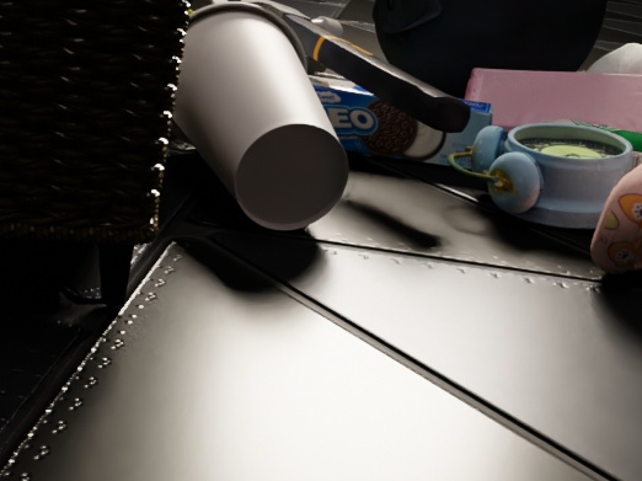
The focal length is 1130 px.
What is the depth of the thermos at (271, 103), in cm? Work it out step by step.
Edge pixels: (204, 6), (304, 228)
Physical size parallel to the image plane: about 18.7 cm
Apparent size = sqrt((304 - 204)^2 + (228 - 6)^2) = 243 px
Depth = focal length * physical size / apparent size = 1130 * 18.7 / 243 = 87.0 cm
